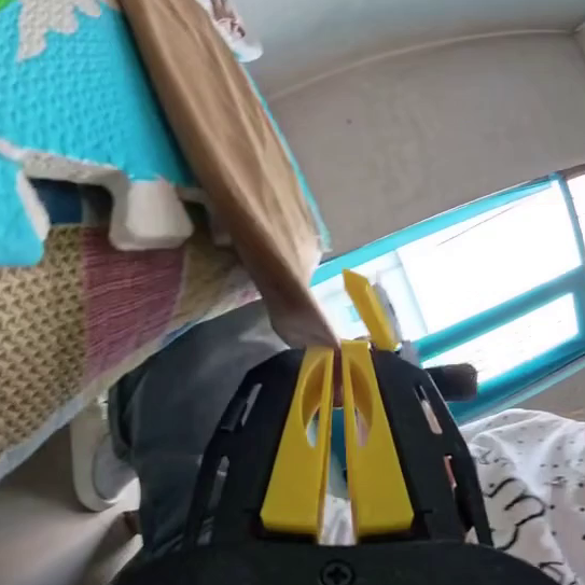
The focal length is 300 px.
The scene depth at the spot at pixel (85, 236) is 0.11m.
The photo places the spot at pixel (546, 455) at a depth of 0.24m.
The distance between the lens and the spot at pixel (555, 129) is 1.50m.
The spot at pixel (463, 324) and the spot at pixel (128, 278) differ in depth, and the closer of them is the spot at pixel (128, 278).
